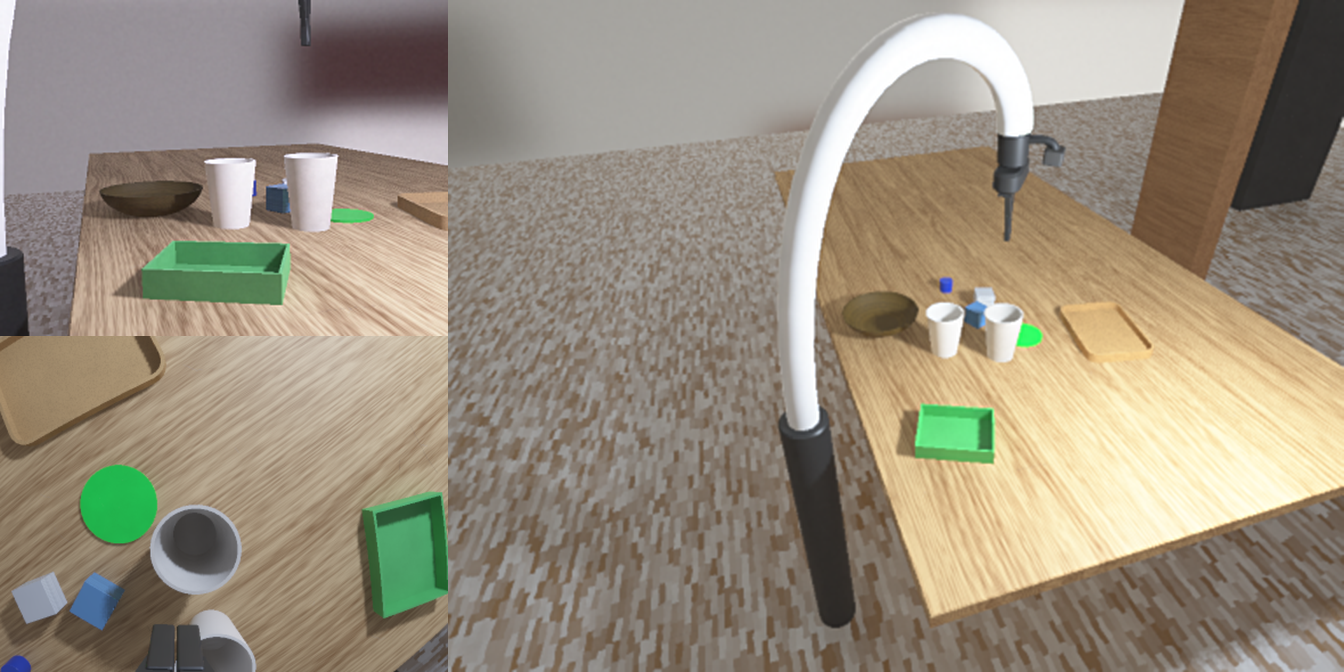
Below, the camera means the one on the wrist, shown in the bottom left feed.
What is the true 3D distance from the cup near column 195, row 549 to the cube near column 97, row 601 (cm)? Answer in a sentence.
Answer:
distance from the cup near column 195, row 549 to the cube near column 97, row 601 is roughly 11.8cm
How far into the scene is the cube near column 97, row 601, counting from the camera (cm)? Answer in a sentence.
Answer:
The camera is separated from the cube near column 97, row 601 by 35.2cm.
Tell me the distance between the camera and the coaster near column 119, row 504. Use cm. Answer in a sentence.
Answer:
The coaster near column 119, row 504 appears at a camera distance of 38.4cm.
